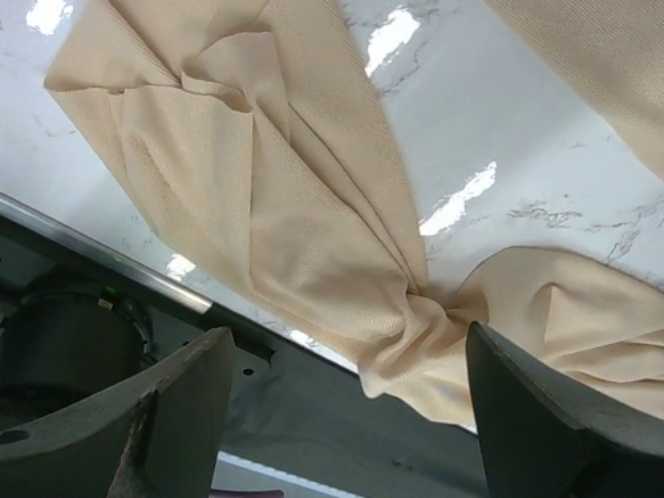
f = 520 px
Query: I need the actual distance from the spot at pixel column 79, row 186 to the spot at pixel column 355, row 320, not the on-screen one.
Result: In the real scene, the spot at pixel column 79, row 186 and the spot at pixel column 355, row 320 are separated by 14.4 centimeters, point to point.
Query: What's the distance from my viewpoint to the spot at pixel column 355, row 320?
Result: Seen from the camera, the spot at pixel column 355, row 320 lies at a depth of 27.2 centimeters.
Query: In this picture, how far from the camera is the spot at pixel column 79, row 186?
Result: The spot at pixel column 79, row 186 lies at roughly 23.1 centimeters from the camera.
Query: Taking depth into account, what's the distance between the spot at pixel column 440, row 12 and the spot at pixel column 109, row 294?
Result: The direct distance between the spot at pixel column 440, row 12 and the spot at pixel column 109, row 294 works out to 19.4 centimeters.
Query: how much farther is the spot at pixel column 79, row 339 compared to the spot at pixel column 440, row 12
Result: How much farther the spot at pixel column 79, row 339 is than the spot at pixel column 440, row 12 from the camera: 3.3 centimeters.
